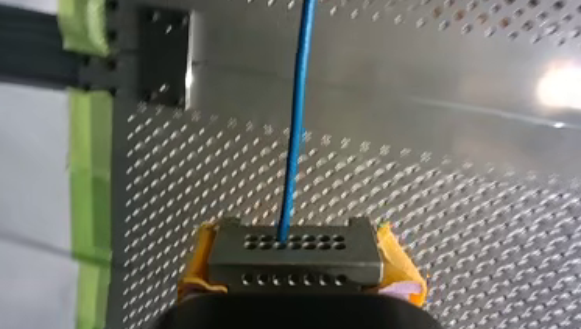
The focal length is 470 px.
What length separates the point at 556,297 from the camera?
0.485m

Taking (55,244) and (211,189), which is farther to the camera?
(55,244)

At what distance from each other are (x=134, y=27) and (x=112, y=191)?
0.185 meters

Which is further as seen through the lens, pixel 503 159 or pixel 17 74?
pixel 17 74

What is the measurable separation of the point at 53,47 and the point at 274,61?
0.794 feet

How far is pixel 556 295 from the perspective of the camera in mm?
484

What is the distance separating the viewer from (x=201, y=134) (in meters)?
0.500

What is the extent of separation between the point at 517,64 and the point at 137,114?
379mm

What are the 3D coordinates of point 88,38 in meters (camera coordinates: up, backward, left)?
(0.131, -0.492, 0.211)

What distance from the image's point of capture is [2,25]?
51.0cm

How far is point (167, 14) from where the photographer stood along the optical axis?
0.469 metres

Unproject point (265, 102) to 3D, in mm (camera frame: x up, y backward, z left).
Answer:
(63, -479, 25)

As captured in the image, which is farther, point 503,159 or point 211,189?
point 211,189

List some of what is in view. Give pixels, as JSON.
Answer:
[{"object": "blue cable", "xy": [296, 119]}]

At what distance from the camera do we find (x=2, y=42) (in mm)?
515

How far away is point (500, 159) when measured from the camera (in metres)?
0.456

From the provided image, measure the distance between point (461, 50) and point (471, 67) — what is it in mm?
18

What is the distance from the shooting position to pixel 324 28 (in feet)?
1.477
